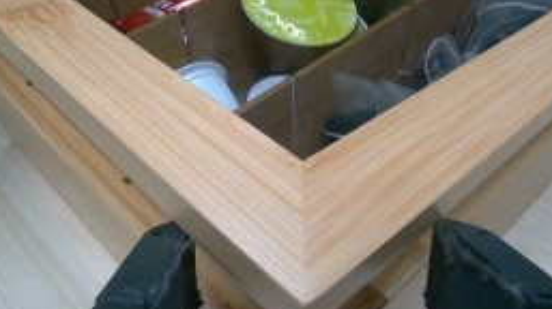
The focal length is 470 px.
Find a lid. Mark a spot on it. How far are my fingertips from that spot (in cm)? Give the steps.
Where the fingertips would meet: pixel (308, 247), depth ≈ 11.2 cm
Lid: pixel (299, 7), depth ≈ 20.7 cm
Ahead = object depth - fingertip depth = 20.7 - 11.2 = 9.5 cm
Right of the fingertips ≈ 0.3 cm
Down from the fingertips ≈ -10.1 cm
Distance = sqrt(ahead^2 + right^2 + down^2) = sqrt(9.5^2 + 0.3^2 + (-10.1)^2) = 13.9 cm
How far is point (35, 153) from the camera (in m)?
0.210
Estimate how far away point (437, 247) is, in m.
0.089
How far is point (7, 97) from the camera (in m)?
0.173
